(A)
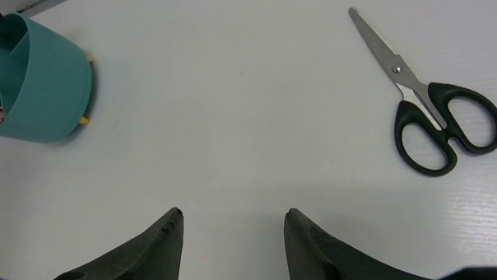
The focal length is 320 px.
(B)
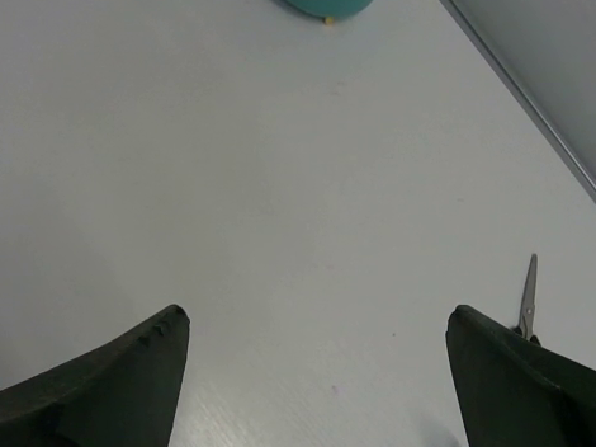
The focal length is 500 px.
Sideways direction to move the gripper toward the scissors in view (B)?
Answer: right
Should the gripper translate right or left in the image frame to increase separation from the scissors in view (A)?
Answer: left
